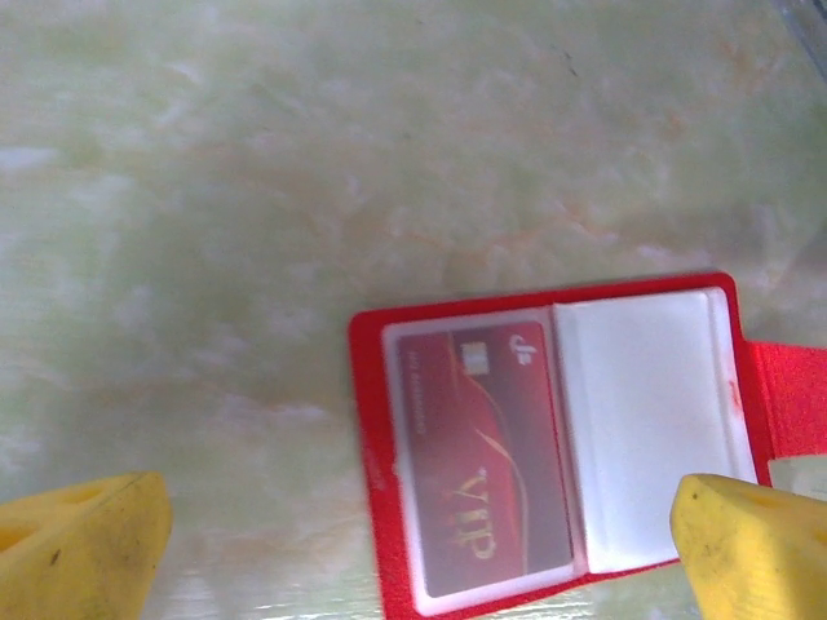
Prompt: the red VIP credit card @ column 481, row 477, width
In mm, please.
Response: 57mm

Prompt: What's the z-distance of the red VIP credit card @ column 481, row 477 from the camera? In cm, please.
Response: 17cm

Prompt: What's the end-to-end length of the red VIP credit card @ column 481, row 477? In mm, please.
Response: 94mm

